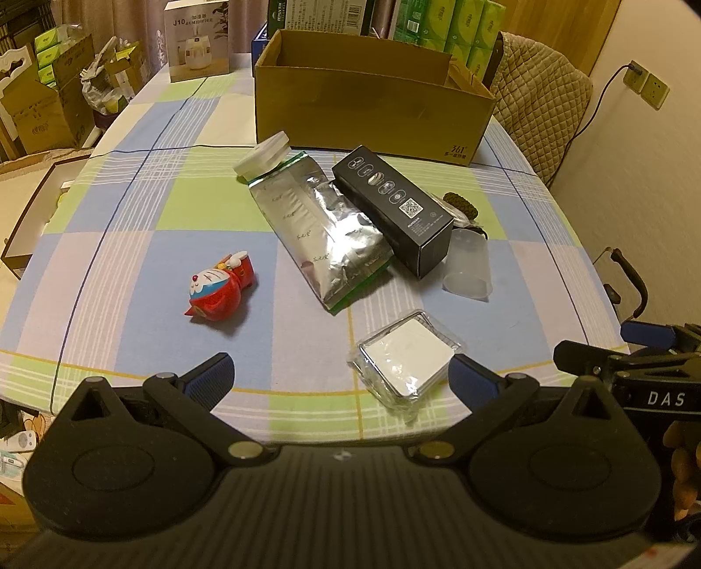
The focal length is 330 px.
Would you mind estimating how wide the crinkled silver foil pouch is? 7.9 cm
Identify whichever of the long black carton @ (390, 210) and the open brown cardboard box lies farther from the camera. the open brown cardboard box
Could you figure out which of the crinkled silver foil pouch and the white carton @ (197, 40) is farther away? the white carton
